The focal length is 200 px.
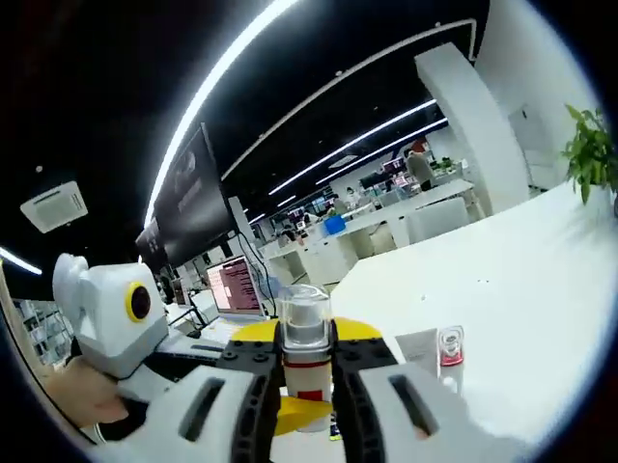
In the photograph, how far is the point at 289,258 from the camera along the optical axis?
165.49 inches

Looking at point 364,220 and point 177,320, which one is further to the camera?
point 364,220

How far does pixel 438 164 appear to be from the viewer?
14.281ft

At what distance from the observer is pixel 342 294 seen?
35.93 inches

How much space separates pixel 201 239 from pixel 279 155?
153.14 inches

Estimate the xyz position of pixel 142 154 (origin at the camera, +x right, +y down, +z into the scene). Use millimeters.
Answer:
(-2069, -951, 1781)

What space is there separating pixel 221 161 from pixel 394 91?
344.1 cm

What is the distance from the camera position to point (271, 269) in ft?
12.49

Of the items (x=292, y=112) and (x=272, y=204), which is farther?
(x=272, y=204)

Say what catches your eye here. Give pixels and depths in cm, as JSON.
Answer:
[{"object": "laptop", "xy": [234, 287], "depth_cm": 71.3}, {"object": "bottle", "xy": [305, 340], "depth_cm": 9.4}, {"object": "white tube", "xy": [451, 345], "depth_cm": 19.0}]

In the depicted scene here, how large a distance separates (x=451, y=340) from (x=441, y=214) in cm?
110.5

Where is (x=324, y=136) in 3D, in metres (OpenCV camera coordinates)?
(0.370, -1.984, 3.943)

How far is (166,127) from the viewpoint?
1669 mm

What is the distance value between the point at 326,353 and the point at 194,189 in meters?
0.61

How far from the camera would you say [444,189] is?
2.19 m

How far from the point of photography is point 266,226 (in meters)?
4.92

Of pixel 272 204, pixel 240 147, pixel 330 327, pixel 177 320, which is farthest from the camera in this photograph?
pixel 272 204

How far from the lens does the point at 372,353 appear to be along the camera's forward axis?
2.84 inches
